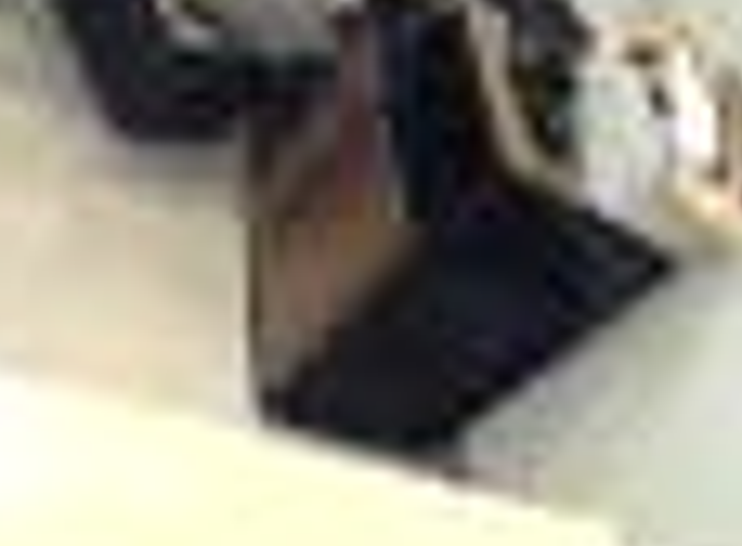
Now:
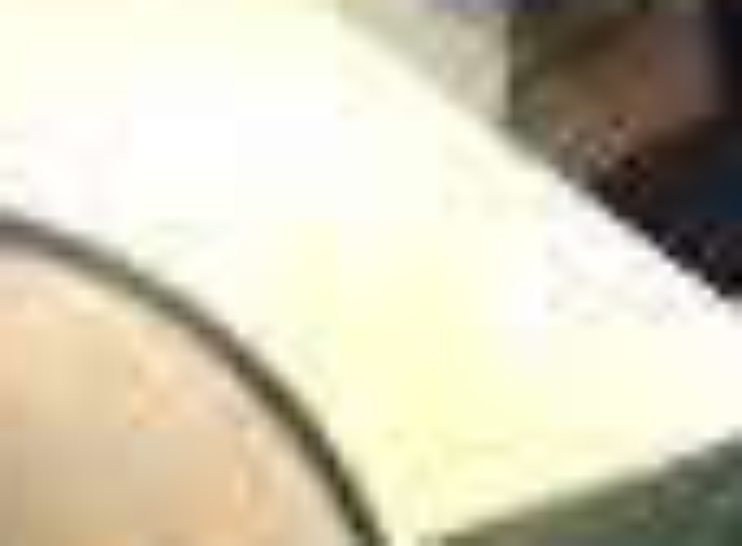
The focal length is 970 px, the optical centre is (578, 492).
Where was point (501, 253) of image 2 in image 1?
[53, 498]
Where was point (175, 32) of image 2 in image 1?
out of view
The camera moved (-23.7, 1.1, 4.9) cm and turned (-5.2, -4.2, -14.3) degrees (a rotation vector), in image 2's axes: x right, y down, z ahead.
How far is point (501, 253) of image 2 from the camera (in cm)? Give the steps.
Same point in image 1: (53, 498)
Lens distortion: too large to triangulate
Depth ≈ 55.7 cm
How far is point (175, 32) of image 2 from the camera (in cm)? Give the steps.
Same point in image 1: out of view, so can't triangulate
Depth ≈ 40.8 cm
